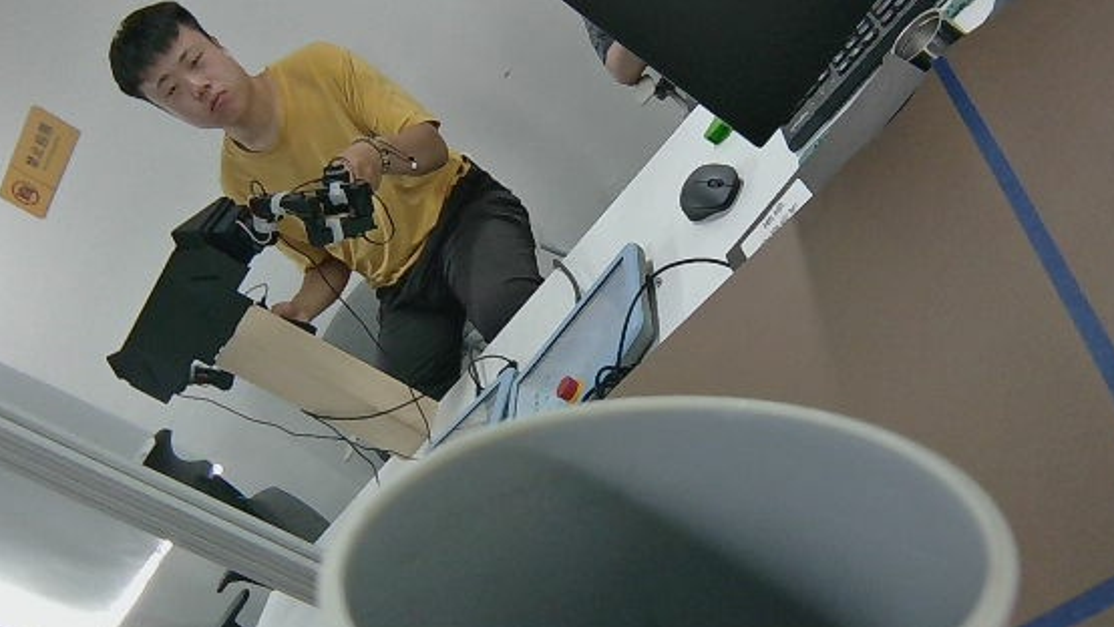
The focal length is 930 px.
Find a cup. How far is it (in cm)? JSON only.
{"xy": [666, 599], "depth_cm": 15.8}
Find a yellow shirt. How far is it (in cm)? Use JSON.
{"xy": [336, 99], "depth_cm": 203.6}
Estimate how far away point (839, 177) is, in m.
0.68
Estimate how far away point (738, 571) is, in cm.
15.3
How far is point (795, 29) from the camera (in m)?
0.71
